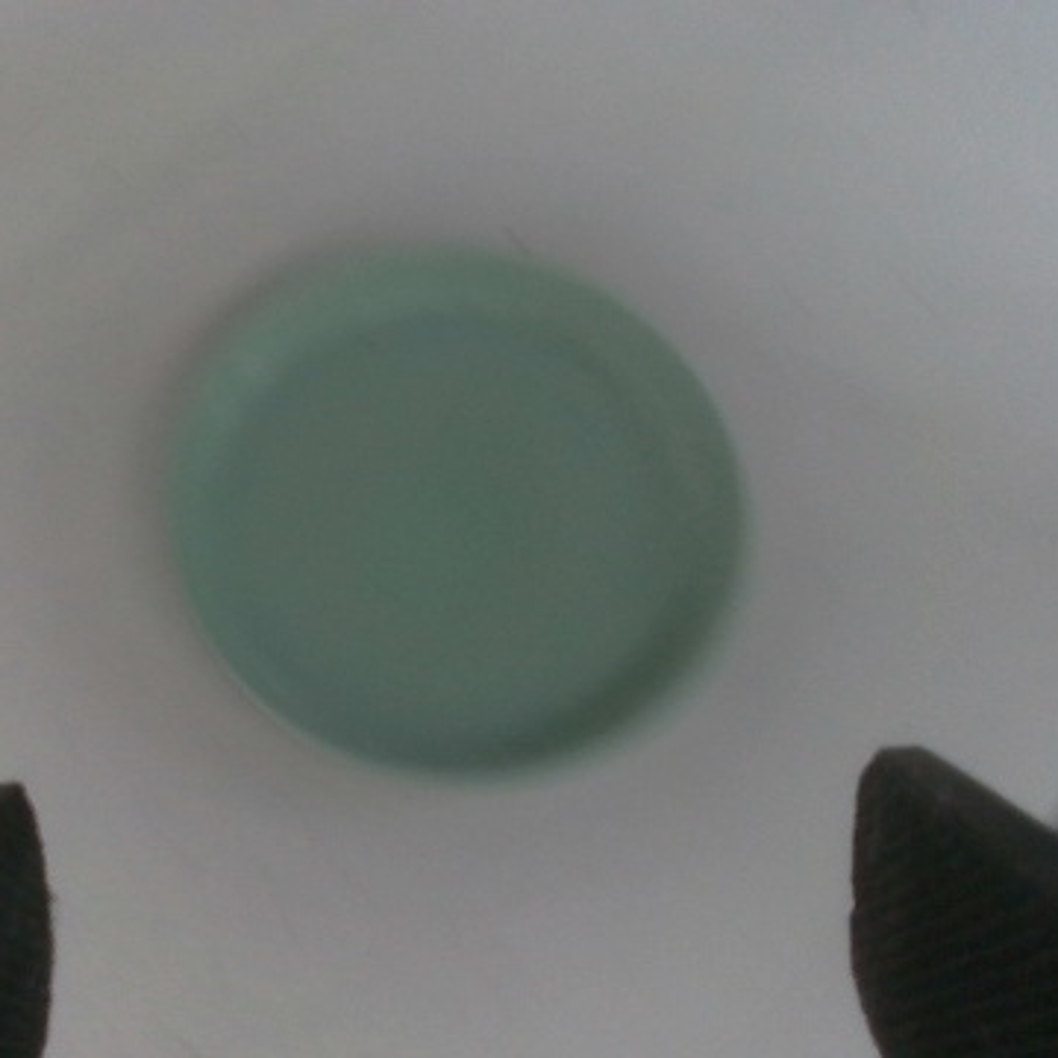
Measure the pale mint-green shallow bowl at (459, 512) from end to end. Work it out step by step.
Actual span: about 19.4 cm
Edge pixels: (173, 465), (736, 558)
Span in the image = sqrt((736 - 173)^2 + (558 - 465)^2) = 571 px
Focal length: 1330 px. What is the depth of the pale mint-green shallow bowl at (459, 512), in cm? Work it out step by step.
Depth = focal length * actual span / span in the image = 1330 * 19.4 / 571 = 45.2 cm
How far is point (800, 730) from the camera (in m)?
0.432
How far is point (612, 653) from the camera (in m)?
0.435
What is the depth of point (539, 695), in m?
0.429
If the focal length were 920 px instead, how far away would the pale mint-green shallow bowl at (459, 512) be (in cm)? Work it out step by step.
Depth = focal length * actual span / span in the image = 920 * 19.4 / 571 = 31.3 cm
